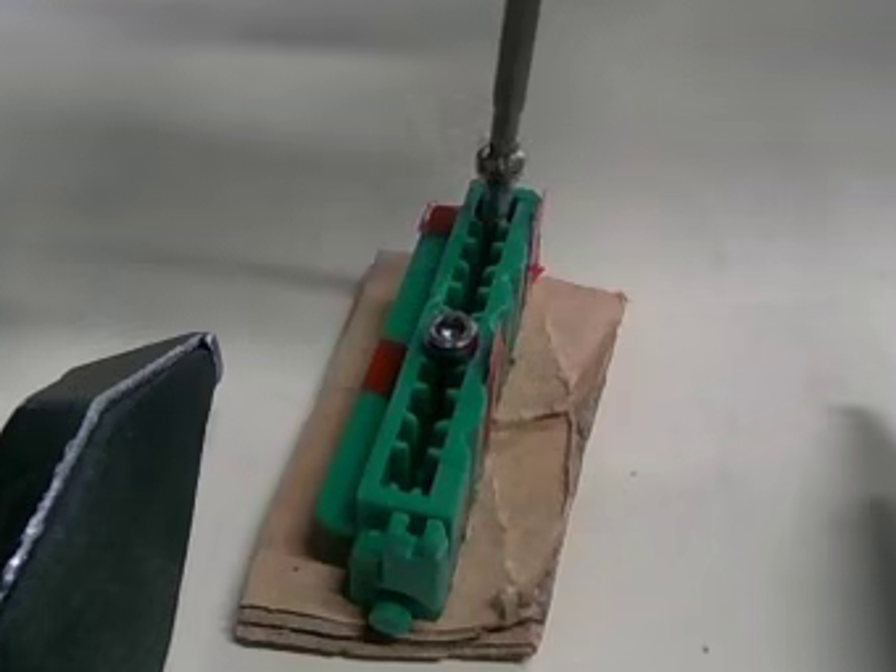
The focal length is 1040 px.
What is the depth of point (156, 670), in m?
0.09
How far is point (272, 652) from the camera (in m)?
0.10
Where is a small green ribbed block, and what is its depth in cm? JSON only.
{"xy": [393, 502], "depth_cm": 8.5}
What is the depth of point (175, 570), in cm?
9.4
